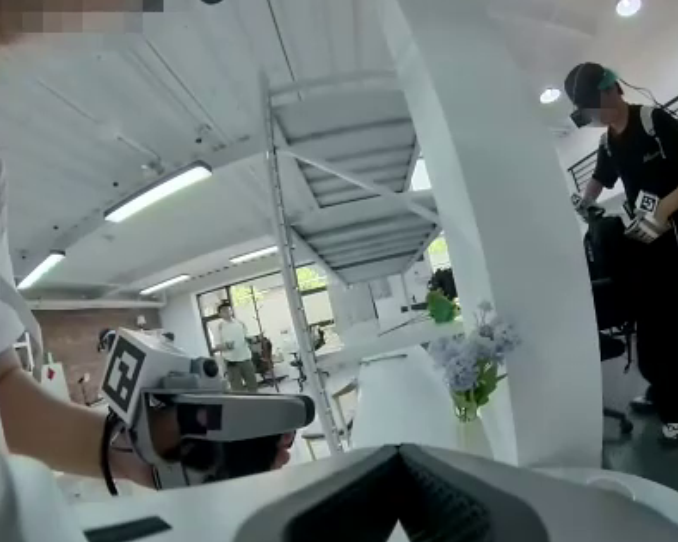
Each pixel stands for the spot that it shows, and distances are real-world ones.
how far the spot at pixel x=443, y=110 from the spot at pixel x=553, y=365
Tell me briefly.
Roughly 22.9 inches.
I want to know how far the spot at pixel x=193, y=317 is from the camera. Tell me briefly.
Close to 196.5 inches.
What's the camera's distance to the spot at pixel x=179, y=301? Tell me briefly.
199.8 inches.
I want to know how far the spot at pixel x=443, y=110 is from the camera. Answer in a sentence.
It's roughly 19.2 inches from the lens.
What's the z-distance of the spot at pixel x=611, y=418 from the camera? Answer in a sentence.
That's 28.4 inches.
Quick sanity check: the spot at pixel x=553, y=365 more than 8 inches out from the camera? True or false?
true
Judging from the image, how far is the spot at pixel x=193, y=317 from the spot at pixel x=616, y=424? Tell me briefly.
~238.3 inches
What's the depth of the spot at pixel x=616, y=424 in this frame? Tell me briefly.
Roughly 26.4 inches.
